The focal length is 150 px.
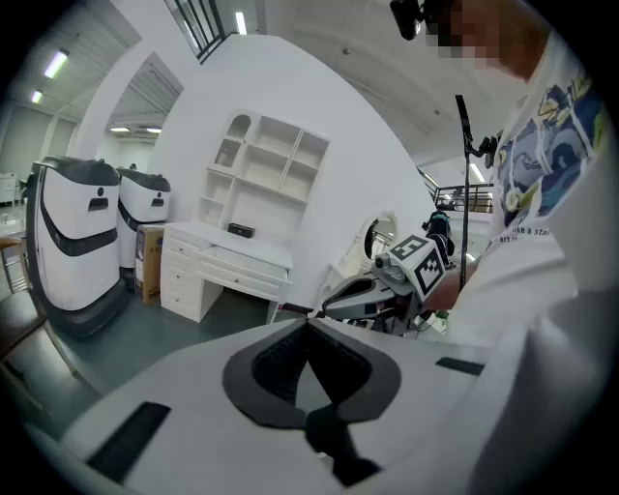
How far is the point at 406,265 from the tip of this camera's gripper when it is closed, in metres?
0.14

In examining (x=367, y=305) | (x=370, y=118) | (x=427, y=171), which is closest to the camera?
(x=367, y=305)

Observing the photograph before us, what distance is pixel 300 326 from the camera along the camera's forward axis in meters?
0.10

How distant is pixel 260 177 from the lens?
1335 millimetres

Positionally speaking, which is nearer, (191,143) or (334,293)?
(334,293)

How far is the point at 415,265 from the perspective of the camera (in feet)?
0.53

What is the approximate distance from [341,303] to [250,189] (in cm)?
145.1

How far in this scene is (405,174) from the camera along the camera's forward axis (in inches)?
61.89

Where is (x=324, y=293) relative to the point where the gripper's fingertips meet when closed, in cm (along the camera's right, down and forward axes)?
(17.7, 47.1, 150.9)

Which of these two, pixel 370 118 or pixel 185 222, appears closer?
pixel 185 222

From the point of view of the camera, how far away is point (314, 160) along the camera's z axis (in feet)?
4.55

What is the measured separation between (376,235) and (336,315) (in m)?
1.74

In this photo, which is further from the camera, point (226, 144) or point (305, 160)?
point (305, 160)

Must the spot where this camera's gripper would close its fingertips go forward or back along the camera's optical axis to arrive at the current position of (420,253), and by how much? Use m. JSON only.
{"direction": "forward", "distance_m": 0.057}

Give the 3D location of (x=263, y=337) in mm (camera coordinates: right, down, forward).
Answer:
(-26, 53, 76)

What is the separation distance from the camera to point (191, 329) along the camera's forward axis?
0.90 metres

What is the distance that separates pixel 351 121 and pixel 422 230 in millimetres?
1737

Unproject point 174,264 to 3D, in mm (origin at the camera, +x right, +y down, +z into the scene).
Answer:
(-976, 123, 844)

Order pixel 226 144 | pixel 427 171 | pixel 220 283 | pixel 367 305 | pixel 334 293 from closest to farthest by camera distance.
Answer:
pixel 367 305 < pixel 334 293 < pixel 220 283 < pixel 226 144 < pixel 427 171

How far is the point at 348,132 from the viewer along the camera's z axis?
1.34m

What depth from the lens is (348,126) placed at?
1325mm

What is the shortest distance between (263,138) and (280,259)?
1.22 metres

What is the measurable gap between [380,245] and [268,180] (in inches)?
60.24

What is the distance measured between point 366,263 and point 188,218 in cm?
208.5

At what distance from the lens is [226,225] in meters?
1.32

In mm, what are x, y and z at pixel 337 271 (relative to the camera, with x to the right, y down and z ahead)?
(309, 254, 1537)

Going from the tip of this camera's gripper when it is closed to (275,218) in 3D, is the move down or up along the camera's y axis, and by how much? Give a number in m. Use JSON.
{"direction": "up", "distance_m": 0.354}
